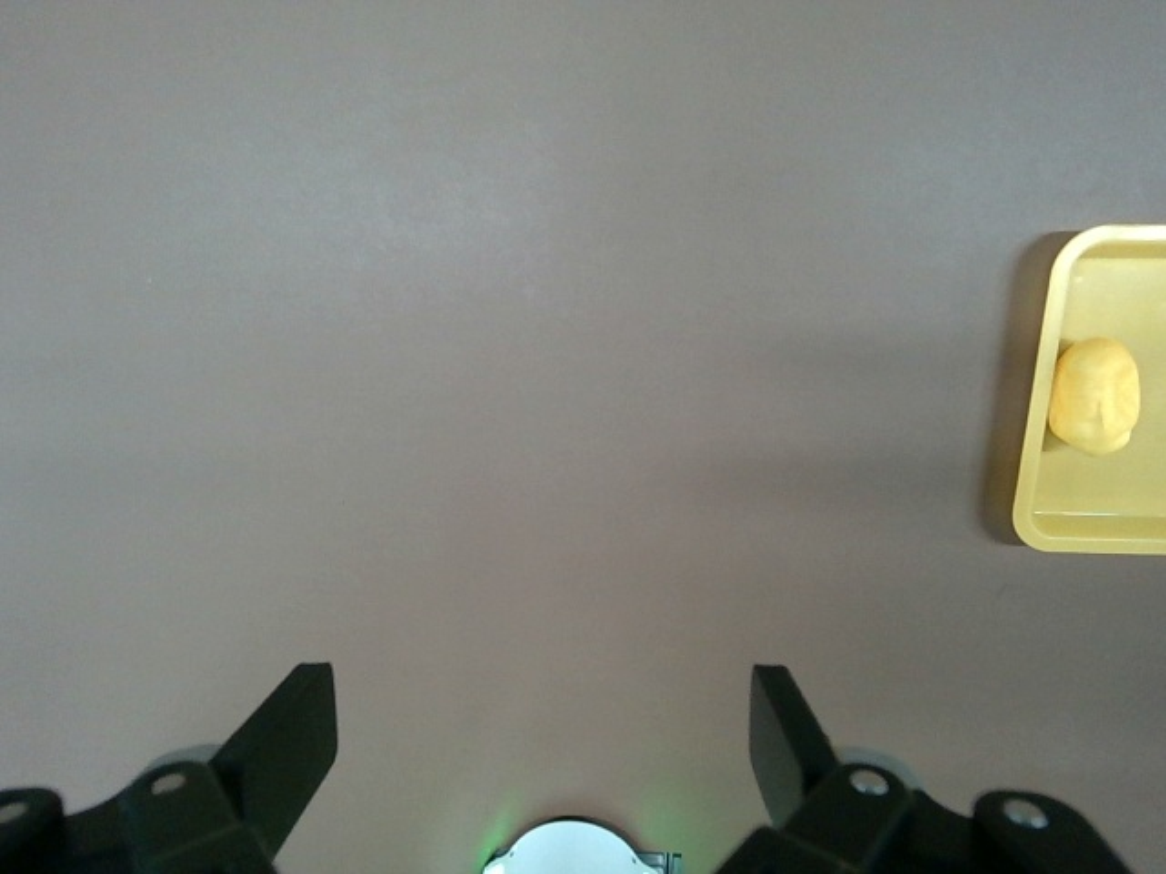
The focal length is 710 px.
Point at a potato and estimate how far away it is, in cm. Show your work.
Location: (1094, 394)
Opposite edges: (1088, 452), (1104, 338)
Apparent span = sqrt((1104 - 1088)**2 + (452 - 338)**2) = 115 px
Actual span ~ 8.7 cm
Distance from the camera = focal length * actual span / apparent span = 710 * 8.7 / 115 = 53.7 cm
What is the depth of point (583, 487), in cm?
61.9
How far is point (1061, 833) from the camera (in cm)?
9.2
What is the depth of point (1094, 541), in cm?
58.0
